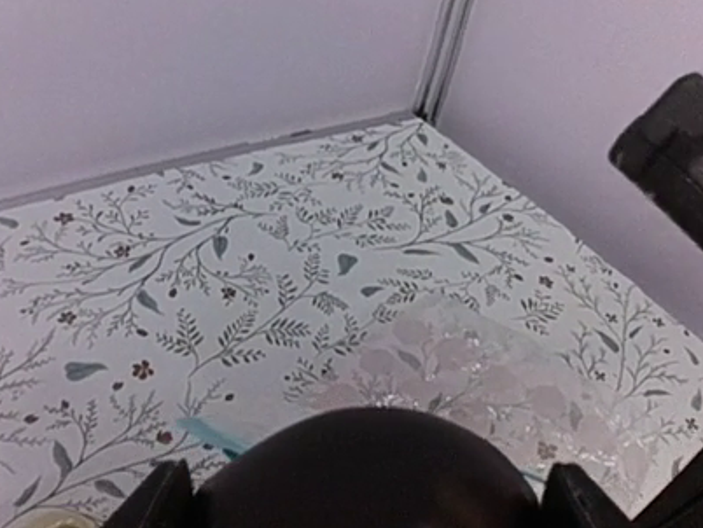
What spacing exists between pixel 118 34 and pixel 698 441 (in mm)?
659

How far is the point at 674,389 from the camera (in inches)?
19.98

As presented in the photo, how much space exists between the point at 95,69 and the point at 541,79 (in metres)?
0.526

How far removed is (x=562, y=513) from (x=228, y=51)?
60.5 centimetres

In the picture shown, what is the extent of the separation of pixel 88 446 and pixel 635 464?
0.417m

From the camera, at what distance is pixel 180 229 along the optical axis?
21.51 inches

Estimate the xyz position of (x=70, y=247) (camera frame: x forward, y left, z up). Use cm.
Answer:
(49.9, 25.3, 1.0)

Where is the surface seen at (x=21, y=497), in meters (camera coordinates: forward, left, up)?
(0.328, 0.211, -0.156)

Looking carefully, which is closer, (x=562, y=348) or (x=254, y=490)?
(x=254, y=490)

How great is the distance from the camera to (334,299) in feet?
1.712

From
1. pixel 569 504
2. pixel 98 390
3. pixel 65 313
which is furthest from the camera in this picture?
pixel 65 313

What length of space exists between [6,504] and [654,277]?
67.6cm

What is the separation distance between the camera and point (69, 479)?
0.348 metres

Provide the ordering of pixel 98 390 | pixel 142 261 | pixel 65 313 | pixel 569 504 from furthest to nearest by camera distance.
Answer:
pixel 142 261, pixel 65 313, pixel 98 390, pixel 569 504

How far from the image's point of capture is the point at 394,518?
79 mm

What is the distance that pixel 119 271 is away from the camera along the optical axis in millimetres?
491

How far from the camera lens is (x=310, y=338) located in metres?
0.484

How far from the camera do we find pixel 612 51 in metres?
0.610

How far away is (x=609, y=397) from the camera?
19.22 inches

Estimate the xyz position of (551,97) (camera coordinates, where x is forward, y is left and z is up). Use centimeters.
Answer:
(69.9, -25.2, 20.6)

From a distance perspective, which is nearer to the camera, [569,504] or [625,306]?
[569,504]

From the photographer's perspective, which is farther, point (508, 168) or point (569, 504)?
point (508, 168)

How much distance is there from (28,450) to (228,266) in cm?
24.0
